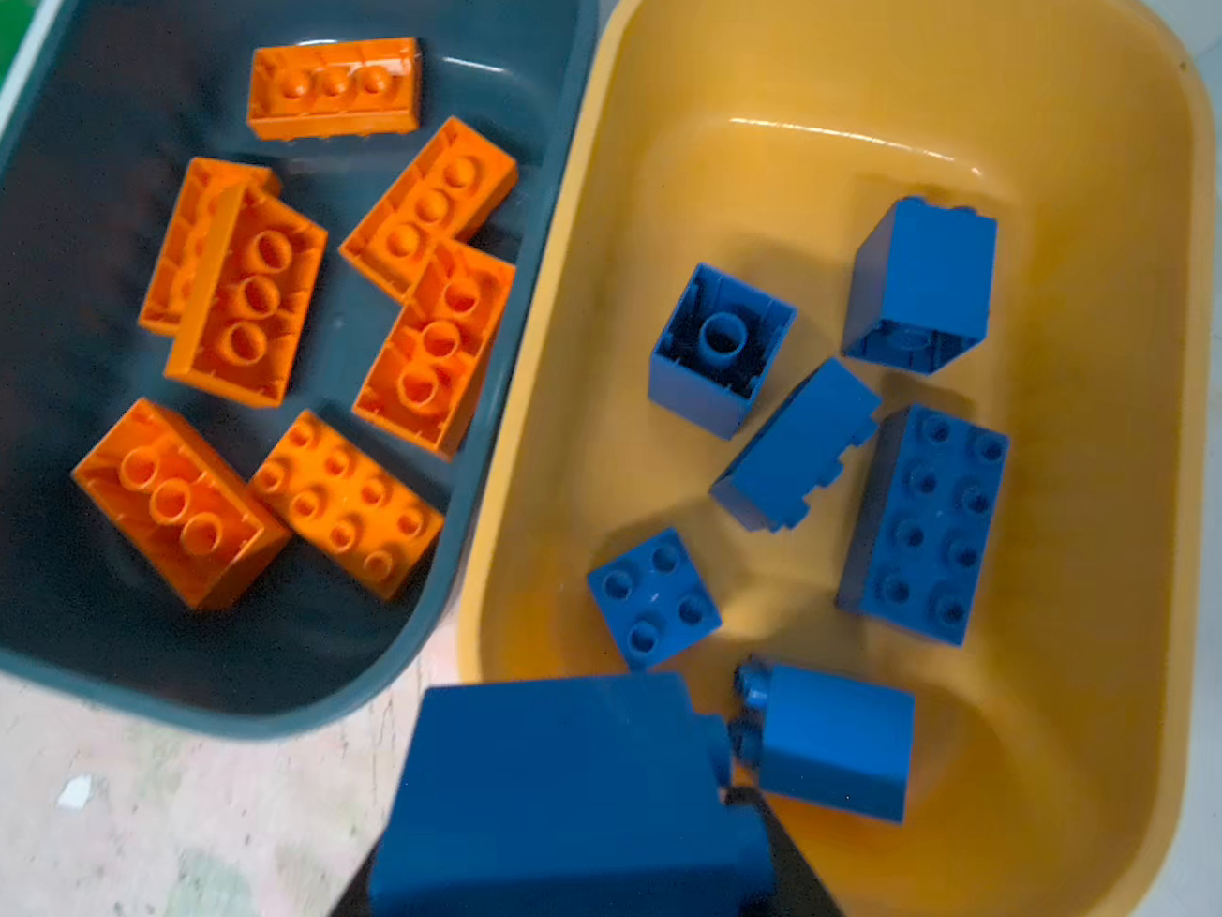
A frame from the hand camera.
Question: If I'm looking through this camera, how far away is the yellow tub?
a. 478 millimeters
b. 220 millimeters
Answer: b.

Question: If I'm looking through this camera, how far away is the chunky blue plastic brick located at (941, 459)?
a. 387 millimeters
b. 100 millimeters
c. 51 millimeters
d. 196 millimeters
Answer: d.

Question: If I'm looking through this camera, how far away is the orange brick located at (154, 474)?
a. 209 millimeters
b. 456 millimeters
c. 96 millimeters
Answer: a.

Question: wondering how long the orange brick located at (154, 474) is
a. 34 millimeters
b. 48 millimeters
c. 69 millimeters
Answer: c.

